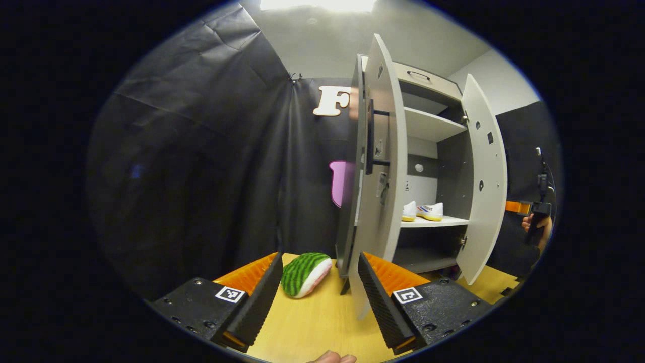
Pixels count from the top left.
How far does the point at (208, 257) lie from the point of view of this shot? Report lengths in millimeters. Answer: 436 mm from the camera.
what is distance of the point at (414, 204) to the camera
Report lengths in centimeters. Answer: About 49.1 cm.
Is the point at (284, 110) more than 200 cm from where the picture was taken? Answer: No.
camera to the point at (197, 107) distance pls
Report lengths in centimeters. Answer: 31.7 cm or so.
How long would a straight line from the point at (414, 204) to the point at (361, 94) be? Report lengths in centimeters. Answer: 47.4 cm or so.
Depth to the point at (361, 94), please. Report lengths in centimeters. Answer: Estimated at 46.8 cm.
